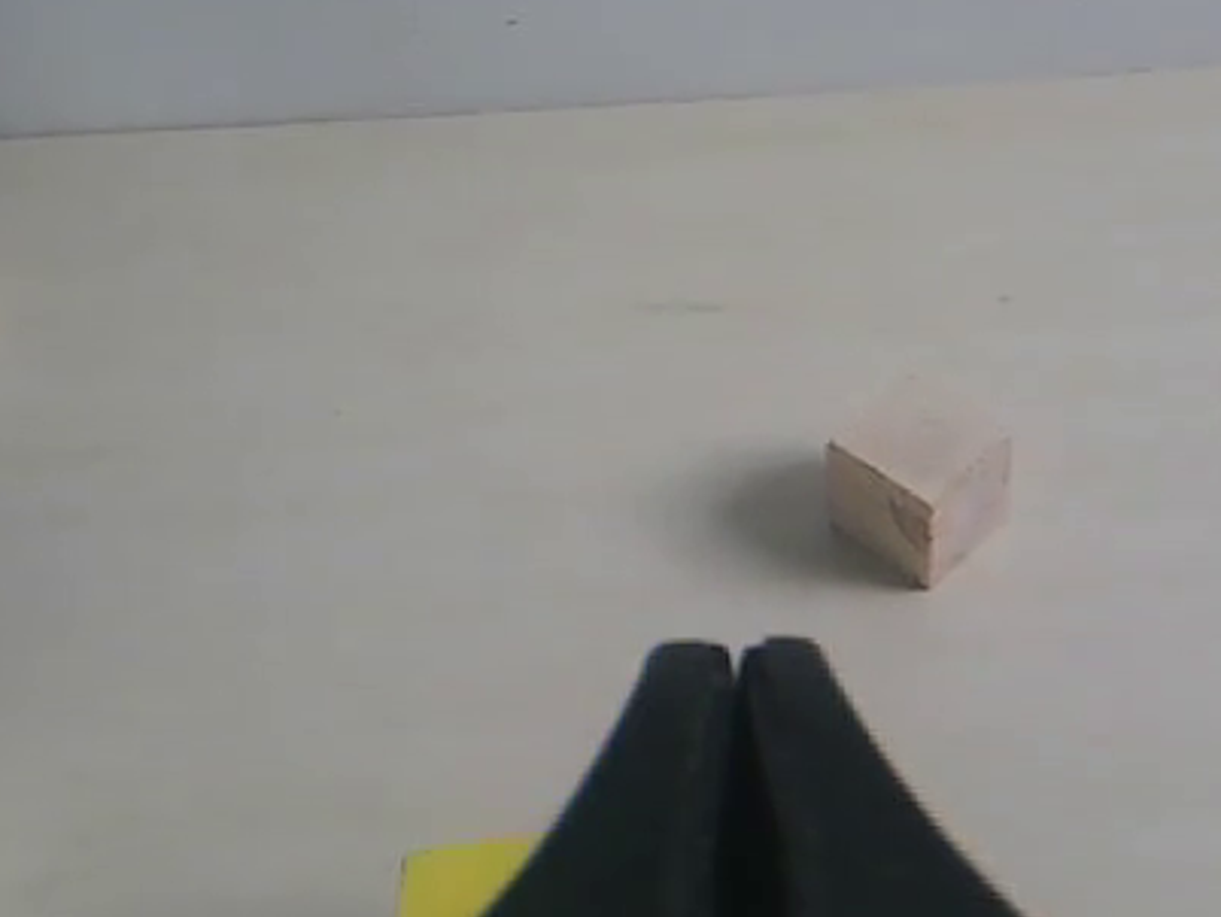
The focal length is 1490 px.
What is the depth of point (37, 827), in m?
0.416
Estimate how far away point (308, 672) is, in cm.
44.6
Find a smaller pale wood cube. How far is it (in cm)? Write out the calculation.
Position in the image: (921, 469)
Endpoints: (852, 540), (991, 417)
Size in the image = √((991 - 852)² + (540 - 417)²) = 186 px
Physical size ≈ 5.8 cm
Distance = focal length × physical size / size in the image = 1490 × 5.8 / 186 = 46.5 cm
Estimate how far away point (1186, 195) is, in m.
0.577
